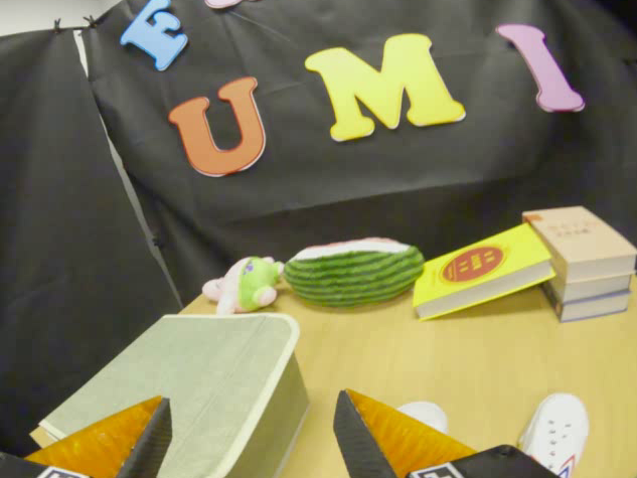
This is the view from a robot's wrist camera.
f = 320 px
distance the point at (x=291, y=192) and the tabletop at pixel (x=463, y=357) 25.7in.
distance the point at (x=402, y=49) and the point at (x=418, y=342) 30.2in.
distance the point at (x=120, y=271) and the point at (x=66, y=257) 8.6in.
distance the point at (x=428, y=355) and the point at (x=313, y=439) 9.6in.
